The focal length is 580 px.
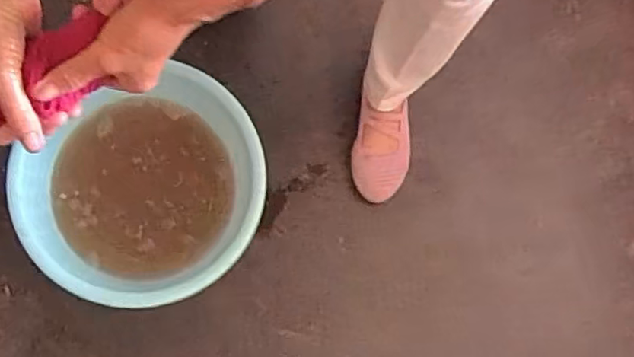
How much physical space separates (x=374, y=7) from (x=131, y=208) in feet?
1.784

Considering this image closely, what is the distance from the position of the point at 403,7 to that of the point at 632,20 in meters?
0.567

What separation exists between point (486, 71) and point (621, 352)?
49.7 centimetres

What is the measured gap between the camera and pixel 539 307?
0.985m

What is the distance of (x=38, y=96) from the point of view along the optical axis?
0.396m

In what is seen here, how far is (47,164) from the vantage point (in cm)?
82.2

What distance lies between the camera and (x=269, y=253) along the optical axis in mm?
947

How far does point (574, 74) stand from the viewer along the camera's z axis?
3.565 feet

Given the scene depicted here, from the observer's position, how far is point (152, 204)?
0.864 m

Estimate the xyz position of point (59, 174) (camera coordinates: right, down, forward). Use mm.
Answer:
(-393, -6, 841)

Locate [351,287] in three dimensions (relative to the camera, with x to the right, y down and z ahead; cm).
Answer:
(4.9, 17.6, 95.2)

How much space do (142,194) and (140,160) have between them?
55mm

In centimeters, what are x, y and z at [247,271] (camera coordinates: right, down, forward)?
(-11.6, 15.1, 93.6)

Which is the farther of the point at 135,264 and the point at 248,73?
the point at 248,73

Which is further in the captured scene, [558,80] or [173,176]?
[558,80]

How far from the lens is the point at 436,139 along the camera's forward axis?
1.038m

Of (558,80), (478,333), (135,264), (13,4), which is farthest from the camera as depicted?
(558,80)

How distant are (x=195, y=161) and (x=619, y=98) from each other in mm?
738

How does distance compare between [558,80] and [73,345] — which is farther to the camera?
[558,80]

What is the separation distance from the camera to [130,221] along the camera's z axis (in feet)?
2.794

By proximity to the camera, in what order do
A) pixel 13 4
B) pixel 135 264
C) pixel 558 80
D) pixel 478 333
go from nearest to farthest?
pixel 13 4 < pixel 135 264 < pixel 478 333 < pixel 558 80

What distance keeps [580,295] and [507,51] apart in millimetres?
423

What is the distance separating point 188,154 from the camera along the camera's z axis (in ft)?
2.935
